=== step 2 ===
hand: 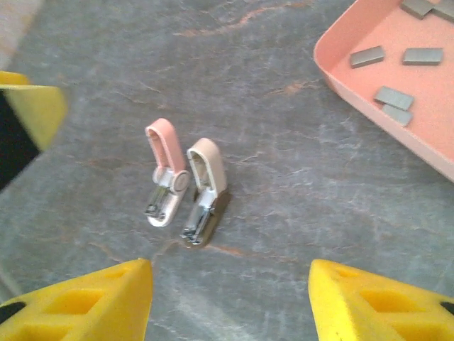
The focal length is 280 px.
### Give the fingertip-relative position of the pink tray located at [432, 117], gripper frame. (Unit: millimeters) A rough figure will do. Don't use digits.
Right one hundred sixty-one millimetres, up thirteen millimetres, forward one hundred forty-five millimetres.

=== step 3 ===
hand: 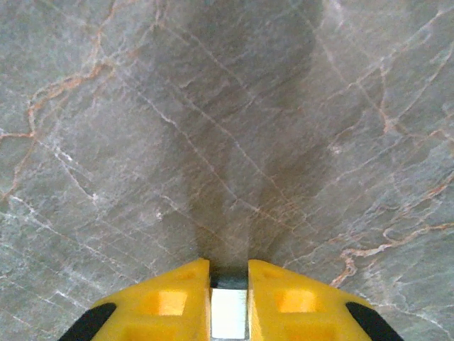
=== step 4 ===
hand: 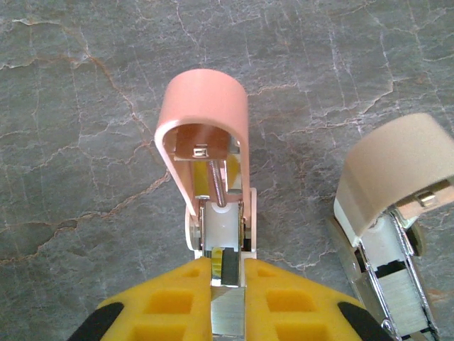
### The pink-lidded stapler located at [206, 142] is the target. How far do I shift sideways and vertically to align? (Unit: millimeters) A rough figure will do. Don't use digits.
Left six millimetres, up forty-nine millimetres.

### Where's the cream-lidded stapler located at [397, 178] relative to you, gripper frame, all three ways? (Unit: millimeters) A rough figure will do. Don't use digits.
Right thirty-four millimetres, up forty-six millimetres, back nineteen millimetres.

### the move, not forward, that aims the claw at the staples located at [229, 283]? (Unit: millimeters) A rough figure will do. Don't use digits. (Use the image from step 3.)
Left one millimetre, down four millimetres.

